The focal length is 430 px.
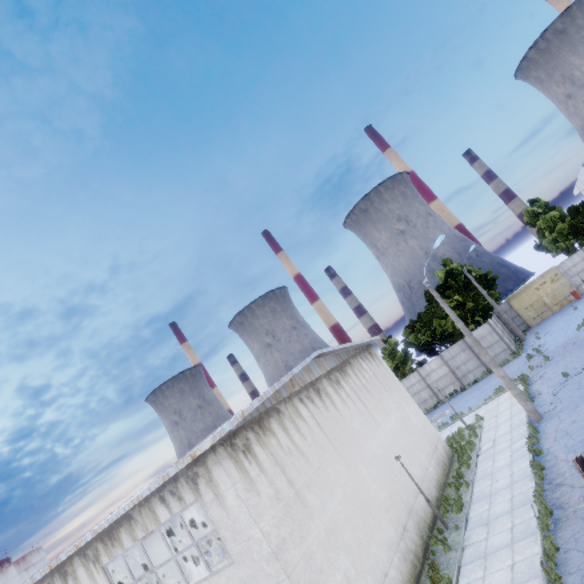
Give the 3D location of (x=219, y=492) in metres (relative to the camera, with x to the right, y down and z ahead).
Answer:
(-2.11, 5.85, 12.75)

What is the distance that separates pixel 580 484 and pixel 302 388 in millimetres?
10244

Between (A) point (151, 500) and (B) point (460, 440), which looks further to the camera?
(B) point (460, 440)

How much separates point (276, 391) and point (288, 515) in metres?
4.63

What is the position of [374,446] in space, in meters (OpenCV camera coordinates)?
(3.71, 6.93, 19.52)

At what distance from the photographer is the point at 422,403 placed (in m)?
42.7

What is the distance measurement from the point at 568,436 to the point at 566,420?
1797 millimetres

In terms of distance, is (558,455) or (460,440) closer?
(558,455)

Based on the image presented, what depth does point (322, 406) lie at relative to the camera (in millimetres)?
18533

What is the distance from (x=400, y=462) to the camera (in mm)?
18590

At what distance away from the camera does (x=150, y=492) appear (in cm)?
1348

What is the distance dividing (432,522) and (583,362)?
1382 cm

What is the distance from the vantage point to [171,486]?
13606mm

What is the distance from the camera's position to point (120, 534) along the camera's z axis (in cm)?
1483

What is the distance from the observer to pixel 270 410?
1585 centimetres

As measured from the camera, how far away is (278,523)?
12823 millimetres

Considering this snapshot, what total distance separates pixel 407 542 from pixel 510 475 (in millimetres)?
5469

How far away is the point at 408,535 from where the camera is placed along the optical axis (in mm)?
17110

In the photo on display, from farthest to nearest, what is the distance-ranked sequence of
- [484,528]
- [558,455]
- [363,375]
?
[363,375]
[558,455]
[484,528]

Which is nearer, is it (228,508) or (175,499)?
(228,508)

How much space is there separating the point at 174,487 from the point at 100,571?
16.9 ft

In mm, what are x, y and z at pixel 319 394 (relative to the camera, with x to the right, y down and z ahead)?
(1218, 4483, 19002)

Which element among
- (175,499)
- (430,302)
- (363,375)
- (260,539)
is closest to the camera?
(260,539)
